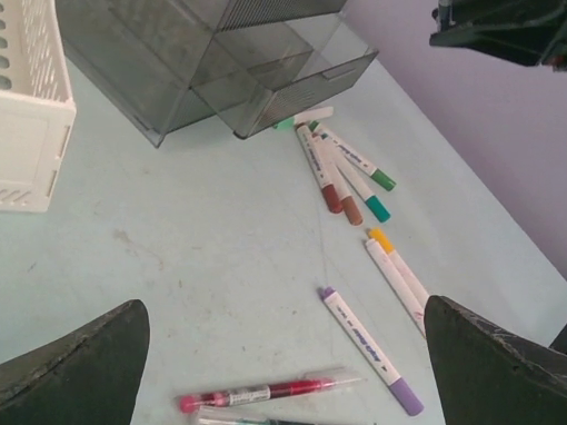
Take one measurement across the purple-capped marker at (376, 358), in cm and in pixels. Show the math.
Physical size: about 12.4 cm
Edge pixels: (324, 287), (418, 414)
Apparent size = sqrt((418 - 324)^2 + (414 - 287)^2) = 158 px
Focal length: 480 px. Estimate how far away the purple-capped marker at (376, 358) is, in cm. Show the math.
Depth = focal length * physical size / apparent size = 480 * 12.4 / 158 = 37.7 cm
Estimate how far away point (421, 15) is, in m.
0.805
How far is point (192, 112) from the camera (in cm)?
41.4
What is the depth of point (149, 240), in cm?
34.0
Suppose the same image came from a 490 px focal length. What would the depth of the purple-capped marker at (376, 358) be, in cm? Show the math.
Depth = focal length * physical size / apparent size = 490 * 12.4 / 158 = 38.5 cm
